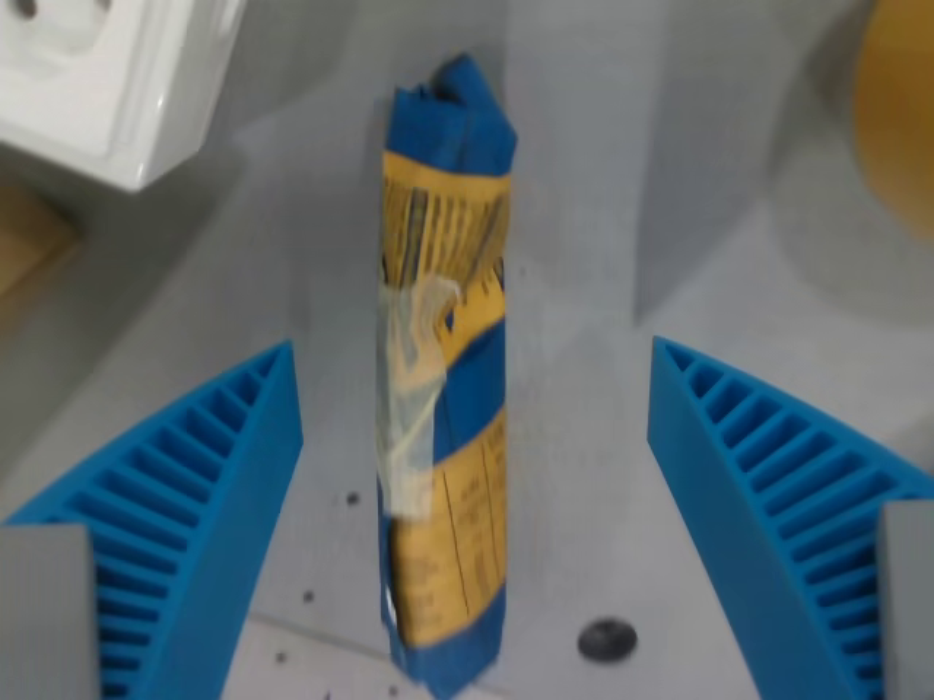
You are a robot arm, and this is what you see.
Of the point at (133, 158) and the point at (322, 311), the point at (322, 311) is lower.
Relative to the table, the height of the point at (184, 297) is 0 inches.
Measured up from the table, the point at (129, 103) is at 2 inches.
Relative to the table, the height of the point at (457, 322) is 1 inch.
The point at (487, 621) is 1 inch above the table.
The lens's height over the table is 8 inches.
